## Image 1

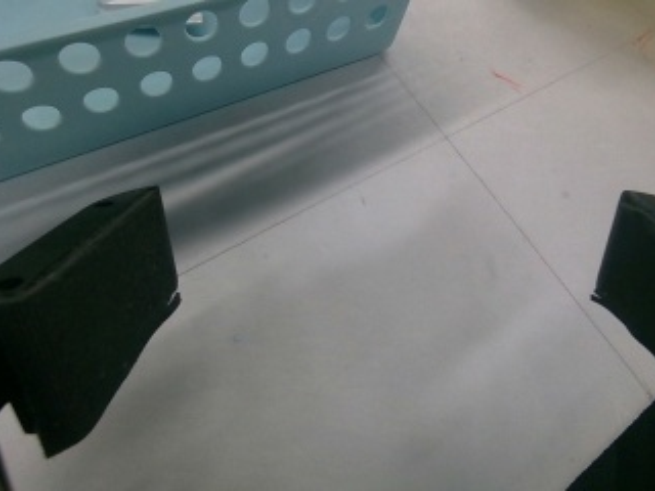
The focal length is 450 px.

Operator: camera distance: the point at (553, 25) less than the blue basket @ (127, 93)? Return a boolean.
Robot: false
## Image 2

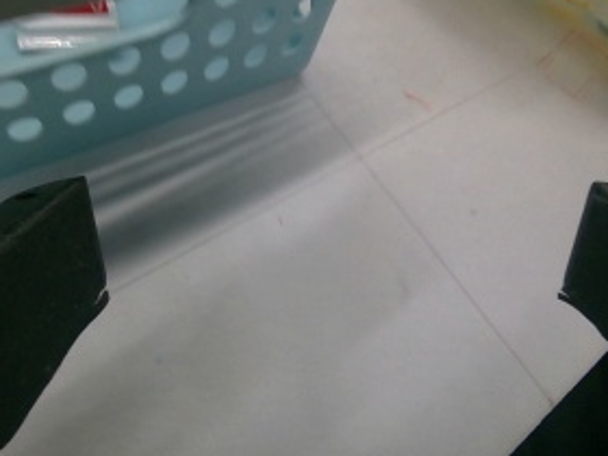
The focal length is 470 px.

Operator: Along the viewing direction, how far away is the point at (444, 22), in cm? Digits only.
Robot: 22.7
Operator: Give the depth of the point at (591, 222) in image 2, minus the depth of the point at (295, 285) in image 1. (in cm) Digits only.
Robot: -5.5
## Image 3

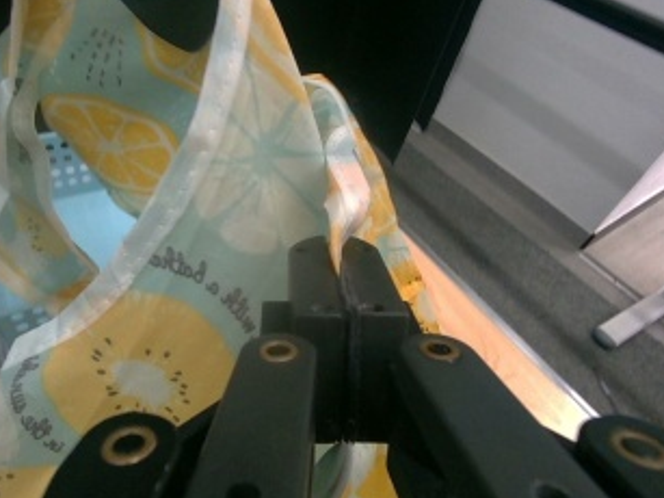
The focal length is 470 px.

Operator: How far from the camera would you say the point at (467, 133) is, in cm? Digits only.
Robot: 186.2
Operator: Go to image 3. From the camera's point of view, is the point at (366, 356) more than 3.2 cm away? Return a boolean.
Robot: true
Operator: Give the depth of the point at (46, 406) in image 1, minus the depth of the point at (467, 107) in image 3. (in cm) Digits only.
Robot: -176.0
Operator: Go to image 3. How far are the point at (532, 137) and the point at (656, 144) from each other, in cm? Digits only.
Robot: 35.4
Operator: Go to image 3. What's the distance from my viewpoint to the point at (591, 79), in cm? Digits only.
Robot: 146.6
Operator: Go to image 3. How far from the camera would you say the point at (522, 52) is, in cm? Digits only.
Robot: 158.9
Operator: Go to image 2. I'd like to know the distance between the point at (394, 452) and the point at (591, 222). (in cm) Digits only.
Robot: 9.3
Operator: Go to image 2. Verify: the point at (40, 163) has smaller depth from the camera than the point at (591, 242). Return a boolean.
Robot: false
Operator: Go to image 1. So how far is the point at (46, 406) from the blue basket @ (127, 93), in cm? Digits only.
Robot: 9.4
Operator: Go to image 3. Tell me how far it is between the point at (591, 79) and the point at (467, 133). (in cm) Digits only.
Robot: 47.1
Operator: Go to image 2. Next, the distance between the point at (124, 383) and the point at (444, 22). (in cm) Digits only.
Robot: 20.7
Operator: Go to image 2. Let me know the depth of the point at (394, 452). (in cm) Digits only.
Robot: 13.8
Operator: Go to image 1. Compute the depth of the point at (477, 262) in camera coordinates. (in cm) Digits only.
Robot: 14.3
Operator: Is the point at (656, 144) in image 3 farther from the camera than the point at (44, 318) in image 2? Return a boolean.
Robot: true
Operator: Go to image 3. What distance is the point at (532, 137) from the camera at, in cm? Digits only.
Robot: 166.7
